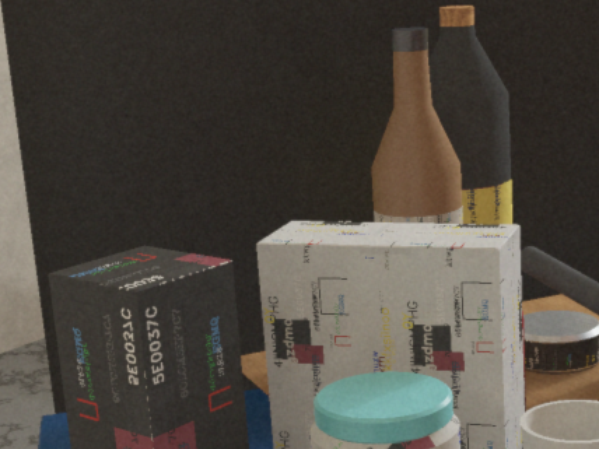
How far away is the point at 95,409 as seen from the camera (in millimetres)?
749

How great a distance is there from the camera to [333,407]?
71.9 cm

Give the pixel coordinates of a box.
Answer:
(399, 323)

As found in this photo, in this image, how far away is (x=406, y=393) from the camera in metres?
0.73

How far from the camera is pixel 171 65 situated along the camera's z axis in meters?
1.37

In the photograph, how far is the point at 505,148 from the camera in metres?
1.17

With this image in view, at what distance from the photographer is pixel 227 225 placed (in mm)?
1416

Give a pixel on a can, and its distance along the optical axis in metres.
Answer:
(561, 341), 1.115 metres

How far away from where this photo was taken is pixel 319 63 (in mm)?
1393
